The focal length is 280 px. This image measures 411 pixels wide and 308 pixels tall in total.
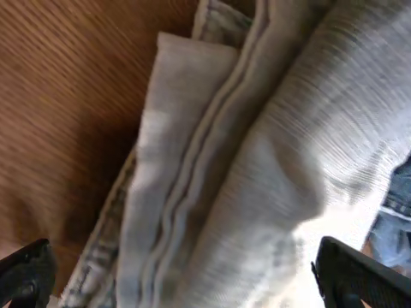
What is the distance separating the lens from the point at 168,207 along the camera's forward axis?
9.3cm

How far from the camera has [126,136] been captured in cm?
10.5

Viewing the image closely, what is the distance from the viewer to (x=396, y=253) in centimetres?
24.7

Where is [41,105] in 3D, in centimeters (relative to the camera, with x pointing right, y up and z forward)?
(-5.3, 1.6, 8.6)

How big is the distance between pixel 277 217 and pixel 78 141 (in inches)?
2.81

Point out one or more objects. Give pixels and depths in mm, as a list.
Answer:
- light-wash jeans (272, 154): 86 mm

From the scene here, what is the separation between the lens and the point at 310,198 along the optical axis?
8.6 centimetres

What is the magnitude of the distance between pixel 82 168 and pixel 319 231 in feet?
0.283

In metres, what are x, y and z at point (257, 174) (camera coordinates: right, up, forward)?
(0.016, -0.006, 0.086)

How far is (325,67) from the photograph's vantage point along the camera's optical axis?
0.081m

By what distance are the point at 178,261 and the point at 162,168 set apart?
0.032 metres

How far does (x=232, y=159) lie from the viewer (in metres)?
0.093

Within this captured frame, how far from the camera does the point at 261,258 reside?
3.46 inches

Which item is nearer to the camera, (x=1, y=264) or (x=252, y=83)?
(x=1, y=264)

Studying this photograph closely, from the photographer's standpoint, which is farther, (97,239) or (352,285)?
(97,239)

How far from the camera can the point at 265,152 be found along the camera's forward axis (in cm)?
8.6

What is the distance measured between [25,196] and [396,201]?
208 mm
